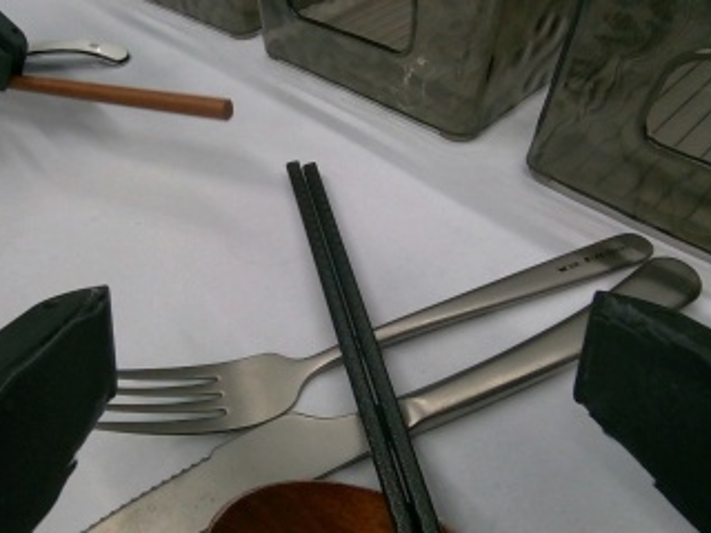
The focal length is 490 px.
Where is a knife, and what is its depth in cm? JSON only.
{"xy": [301, 447], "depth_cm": 13.5}
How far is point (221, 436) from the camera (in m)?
0.141
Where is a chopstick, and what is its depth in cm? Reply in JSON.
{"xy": [378, 407], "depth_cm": 13.5}
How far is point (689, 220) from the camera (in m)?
0.161
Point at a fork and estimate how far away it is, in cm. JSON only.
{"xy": [238, 394], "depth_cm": 14.8}
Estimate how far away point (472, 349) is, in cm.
15.0
